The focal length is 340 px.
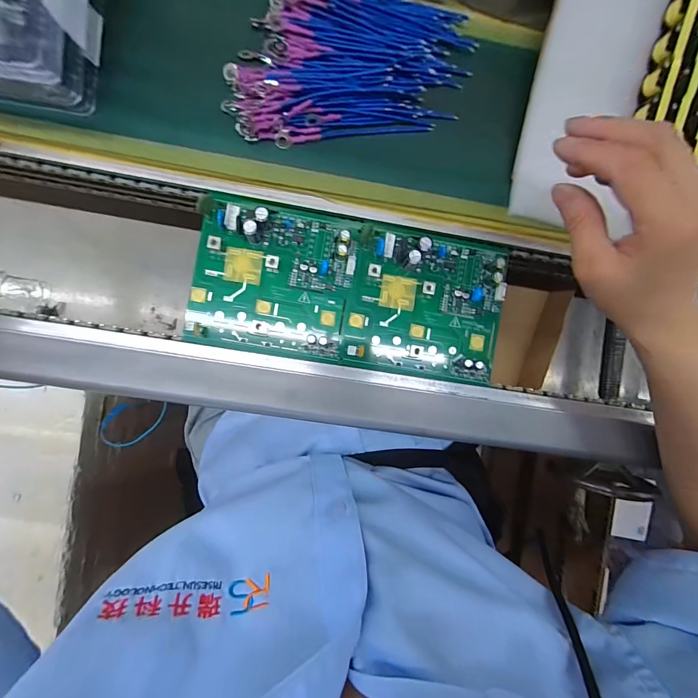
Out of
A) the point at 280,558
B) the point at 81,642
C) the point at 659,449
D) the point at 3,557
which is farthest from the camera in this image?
the point at 3,557

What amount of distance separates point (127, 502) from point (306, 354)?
53.6cm

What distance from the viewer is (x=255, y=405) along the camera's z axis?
279 millimetres

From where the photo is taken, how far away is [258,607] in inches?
7.32

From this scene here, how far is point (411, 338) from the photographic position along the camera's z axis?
29.1 cm

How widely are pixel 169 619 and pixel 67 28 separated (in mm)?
348

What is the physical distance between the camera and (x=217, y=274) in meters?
0.281

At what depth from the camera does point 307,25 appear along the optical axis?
276 millimetres

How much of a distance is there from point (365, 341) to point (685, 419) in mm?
242

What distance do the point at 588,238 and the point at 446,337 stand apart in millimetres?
120

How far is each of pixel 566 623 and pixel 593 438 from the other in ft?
0.465

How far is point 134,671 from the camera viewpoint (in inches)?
5.91

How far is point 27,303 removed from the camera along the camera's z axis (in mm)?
367

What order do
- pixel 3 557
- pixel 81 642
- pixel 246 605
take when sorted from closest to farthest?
pixel 81 642 < pixel 246 605 < pixel 3 557

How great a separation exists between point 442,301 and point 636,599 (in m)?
0.243

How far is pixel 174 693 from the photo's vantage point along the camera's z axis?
0.151 metres

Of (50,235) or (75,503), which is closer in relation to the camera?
(50,235)

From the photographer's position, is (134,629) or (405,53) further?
(405,53)

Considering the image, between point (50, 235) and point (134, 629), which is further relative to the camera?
point (50, 235)

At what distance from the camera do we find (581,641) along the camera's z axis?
20.3cm

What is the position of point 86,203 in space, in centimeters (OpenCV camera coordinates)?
(-23.3, -12.9, 30.2)

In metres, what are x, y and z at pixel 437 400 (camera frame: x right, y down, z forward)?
(0.073, 0.042, 0.281)

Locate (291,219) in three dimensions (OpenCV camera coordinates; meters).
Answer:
(-0.048, -0.109, 0.286)
